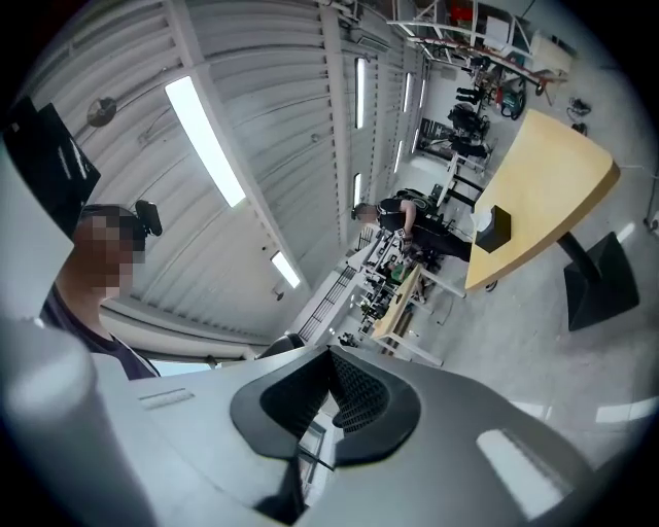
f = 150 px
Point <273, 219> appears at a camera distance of 208.6 cm.
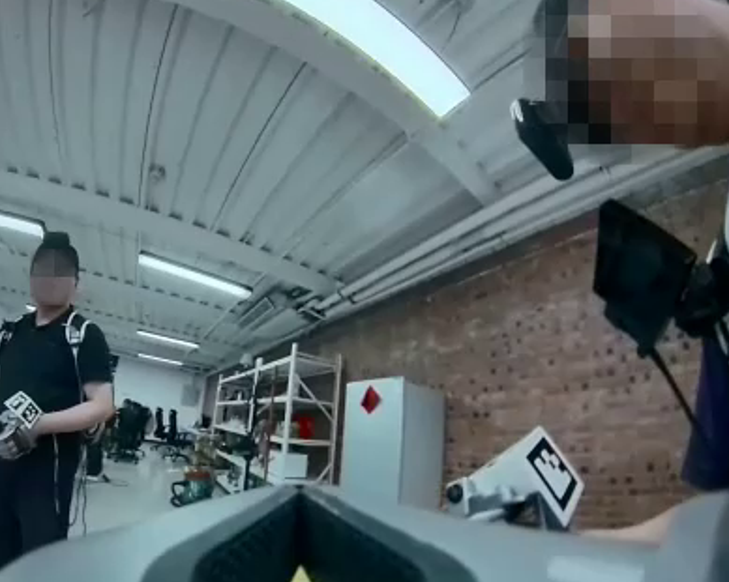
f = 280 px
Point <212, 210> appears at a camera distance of 231.0 cm.
